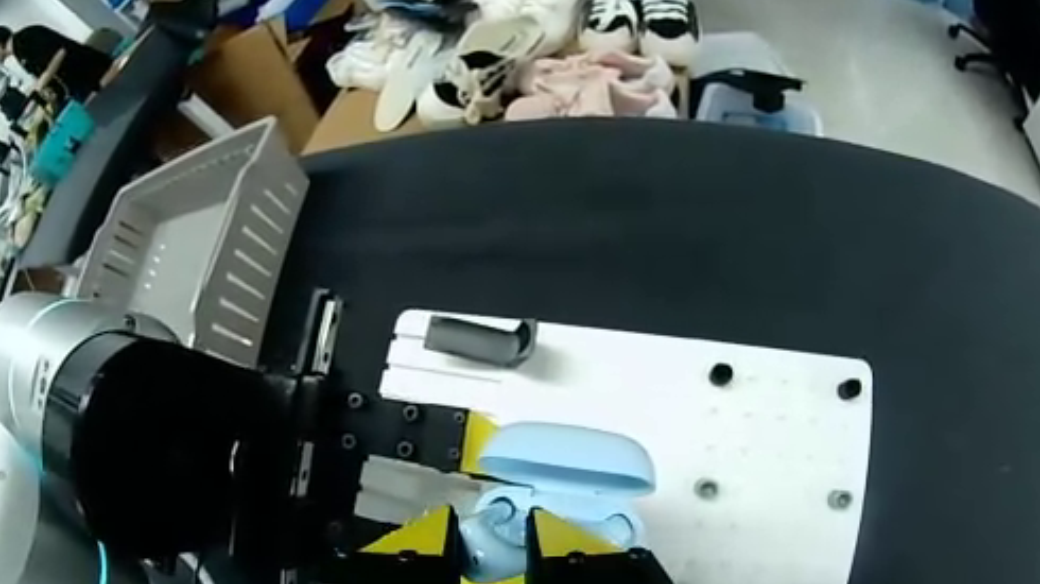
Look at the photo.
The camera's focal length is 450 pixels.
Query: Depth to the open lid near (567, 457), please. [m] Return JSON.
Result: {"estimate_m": 0.109}
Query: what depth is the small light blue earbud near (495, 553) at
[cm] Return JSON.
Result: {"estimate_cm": 10.0}
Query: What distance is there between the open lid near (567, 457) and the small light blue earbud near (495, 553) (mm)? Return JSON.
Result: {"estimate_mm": 30}
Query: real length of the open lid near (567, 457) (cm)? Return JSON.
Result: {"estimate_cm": 4.3}
